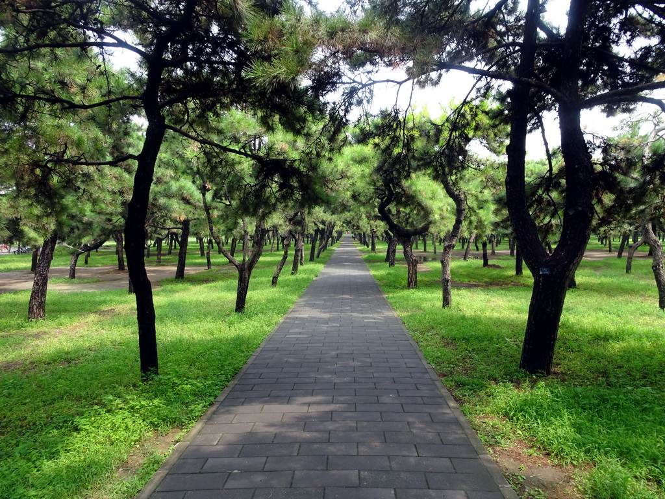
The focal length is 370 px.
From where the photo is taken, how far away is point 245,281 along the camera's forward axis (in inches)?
400

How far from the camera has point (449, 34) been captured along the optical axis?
5.18 meters

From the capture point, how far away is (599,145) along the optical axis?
6.12 meters

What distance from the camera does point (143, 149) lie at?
16.3 feet

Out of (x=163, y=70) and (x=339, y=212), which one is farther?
(x=339, y=212)

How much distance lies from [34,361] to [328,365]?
527 cm

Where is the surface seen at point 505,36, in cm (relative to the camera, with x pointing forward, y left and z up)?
(625, -293, 361)

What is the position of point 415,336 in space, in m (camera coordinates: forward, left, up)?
(7.78, -1.76, -1.82)

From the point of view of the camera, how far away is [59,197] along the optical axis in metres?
5.88

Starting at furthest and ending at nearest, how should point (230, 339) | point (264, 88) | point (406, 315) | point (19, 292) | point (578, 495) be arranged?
point (19, 292)
point (406, 315)
point (230, 339)
point (264, 88)
point (578, 495)

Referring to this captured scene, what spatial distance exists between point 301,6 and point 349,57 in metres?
0.68

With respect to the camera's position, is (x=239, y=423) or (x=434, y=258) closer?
(x=239, y=423)

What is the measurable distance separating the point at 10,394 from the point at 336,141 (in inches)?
230

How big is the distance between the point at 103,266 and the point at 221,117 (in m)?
28.3

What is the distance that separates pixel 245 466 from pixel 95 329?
24.9 feet

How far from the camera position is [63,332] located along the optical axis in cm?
888

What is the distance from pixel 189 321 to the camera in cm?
939

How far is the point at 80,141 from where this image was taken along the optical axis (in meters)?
5.44

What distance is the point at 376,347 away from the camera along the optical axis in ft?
22.8

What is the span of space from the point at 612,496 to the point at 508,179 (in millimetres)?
4232

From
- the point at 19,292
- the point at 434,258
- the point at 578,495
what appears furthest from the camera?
the point at 434,258

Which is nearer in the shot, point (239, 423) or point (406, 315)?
point (239, 423)

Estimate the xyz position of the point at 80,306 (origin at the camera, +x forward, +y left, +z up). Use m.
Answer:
(12.03, 8.21, -1.85)
